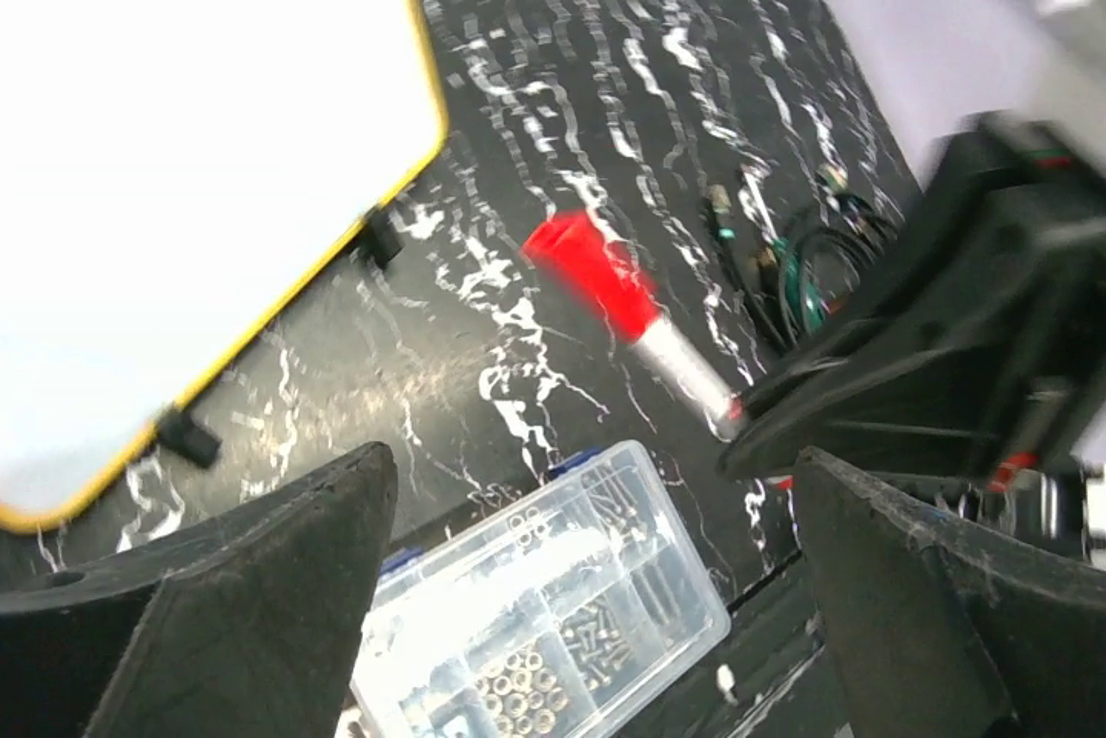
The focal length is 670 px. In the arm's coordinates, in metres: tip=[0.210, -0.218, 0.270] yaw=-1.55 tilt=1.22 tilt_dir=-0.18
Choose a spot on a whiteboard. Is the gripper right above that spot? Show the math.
Whiteboard: pixel (191, 131)
Where the gripper would land: (369, 526)
Error right in the picture ≈ -0.107 m
Error up in the picture ≈ 0.148 m
Picture right, in the arm's axes = (cos(yaw), sin(yaw)) = (cos(-1.55), sin(-1.55)) = (0.021, -1.000)
Picture up, in the arm's axes = (-sin(yaw), cos(yaw)) = (1.000, 0.021)
Move = error right × picture right + error up × picture up = -0.107 × (0.021, -1.000) + 0.148 × (1.000, 0.021) = (0.146, 0.110) m
New position = tip + move = (0.210, -0.218) + (0.146, 0.110) = (0.356, -0.108) m
Distance to move = √(0.146² + 0.110²) = 0.183 m
Lined up (within 0.02 m)? 0.183 ≥ 0.02, so no
